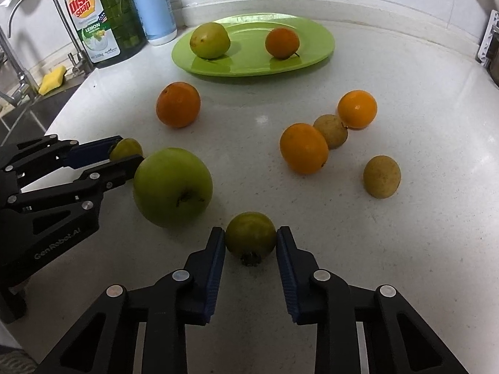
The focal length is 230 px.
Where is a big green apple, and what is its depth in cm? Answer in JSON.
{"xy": [171, 191], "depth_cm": 11.4}
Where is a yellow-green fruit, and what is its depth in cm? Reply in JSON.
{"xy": [210, 40], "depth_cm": 22.7}
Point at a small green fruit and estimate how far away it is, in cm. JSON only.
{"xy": [127, 148], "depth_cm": 15.6}
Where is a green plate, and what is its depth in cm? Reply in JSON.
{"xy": [320, 46], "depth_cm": 23.8}
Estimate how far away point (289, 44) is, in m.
0.219
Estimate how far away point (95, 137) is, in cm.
21.1
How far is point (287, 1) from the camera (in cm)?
32.1
